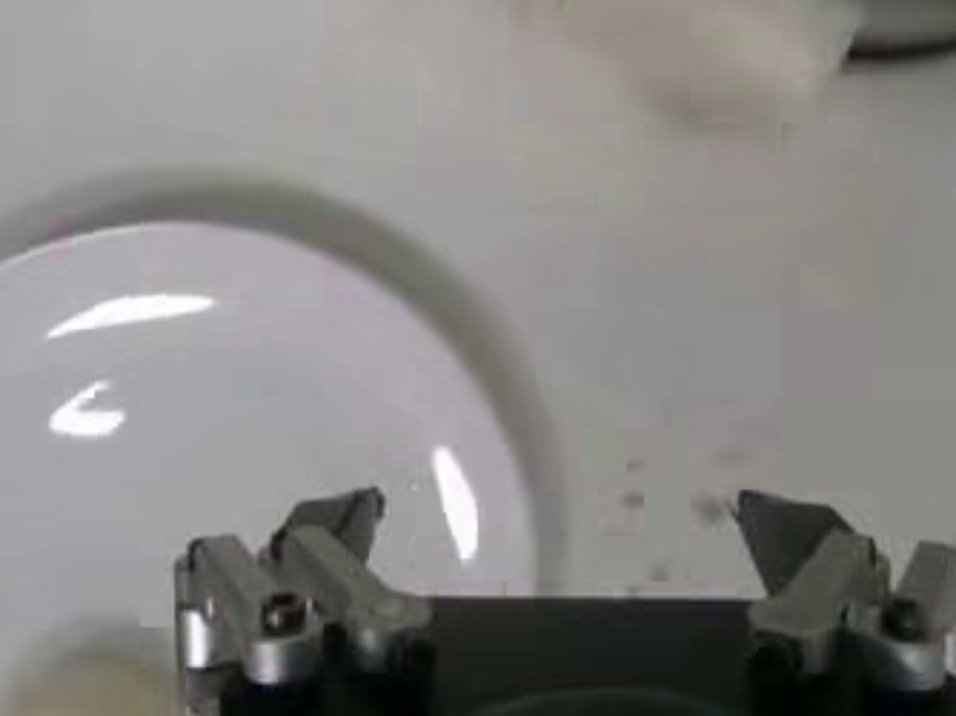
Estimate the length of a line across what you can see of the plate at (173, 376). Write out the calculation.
True size: about 18.0 cm
Edges: (24, 257), (167, 628)
Apparent size = sqrt((167 - 24)^2 + (628 - 257)^2) = 398 px
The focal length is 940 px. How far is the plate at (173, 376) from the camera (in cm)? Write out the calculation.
Depth = focal length * true size / apparent size = 940 * 18.0 / 398 = 42.5 cm
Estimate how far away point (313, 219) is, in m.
0.44
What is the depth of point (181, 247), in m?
0.41
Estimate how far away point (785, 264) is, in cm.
48.7
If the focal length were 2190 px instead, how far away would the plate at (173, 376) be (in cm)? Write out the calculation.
Depth = focal length * true size / apparent size = 2190 * 18.0 / 398 = 99.0 cm
